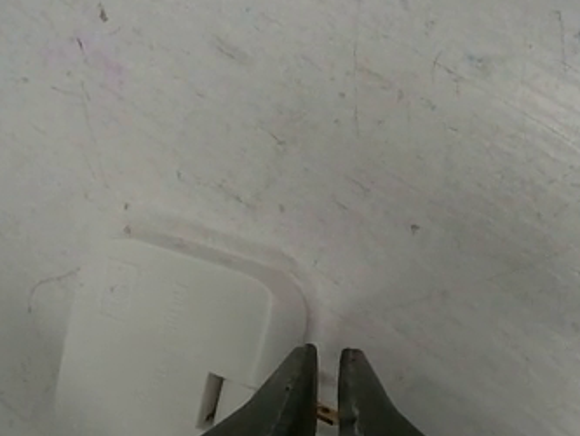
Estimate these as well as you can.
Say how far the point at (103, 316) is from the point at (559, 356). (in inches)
4.2 inches.
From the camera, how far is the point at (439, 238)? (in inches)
6.1 inches.
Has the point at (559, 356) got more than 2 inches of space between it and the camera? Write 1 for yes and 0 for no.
1
